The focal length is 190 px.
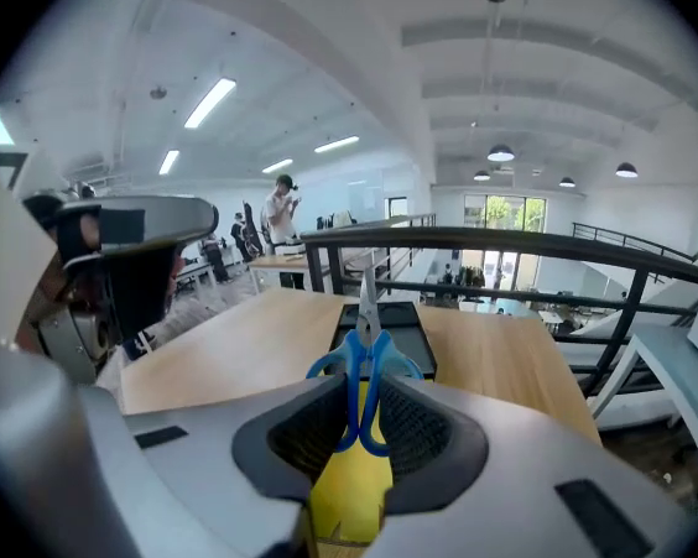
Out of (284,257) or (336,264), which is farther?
(284,257)

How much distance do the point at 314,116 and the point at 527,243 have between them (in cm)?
523.9

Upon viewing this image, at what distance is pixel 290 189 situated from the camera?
208.3 centimetres

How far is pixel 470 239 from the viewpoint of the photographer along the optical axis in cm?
56.5

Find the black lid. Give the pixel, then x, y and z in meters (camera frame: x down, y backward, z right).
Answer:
[409, 333], at (0.123, -0.398, 0.135)

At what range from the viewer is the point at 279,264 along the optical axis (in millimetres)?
1492

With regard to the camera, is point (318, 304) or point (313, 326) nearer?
point (313, 326)

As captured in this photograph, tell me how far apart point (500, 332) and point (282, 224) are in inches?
89.87

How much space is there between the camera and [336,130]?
14.664ft

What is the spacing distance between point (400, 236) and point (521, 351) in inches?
21.48

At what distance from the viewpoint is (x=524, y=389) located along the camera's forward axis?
25.3cm

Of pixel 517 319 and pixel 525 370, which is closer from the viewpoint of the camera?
pixel 525 370

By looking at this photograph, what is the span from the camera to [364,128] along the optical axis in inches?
173.00

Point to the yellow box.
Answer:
(350, 486)

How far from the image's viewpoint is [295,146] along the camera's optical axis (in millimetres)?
5186

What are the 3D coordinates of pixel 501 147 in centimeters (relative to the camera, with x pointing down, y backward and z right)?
(-237.7, -230.4, 263.6)

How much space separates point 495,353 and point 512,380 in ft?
0.302

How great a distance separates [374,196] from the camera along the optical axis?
524.2 cm

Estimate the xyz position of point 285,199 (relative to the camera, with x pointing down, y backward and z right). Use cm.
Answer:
(-93.2, -208.9, -75.8)
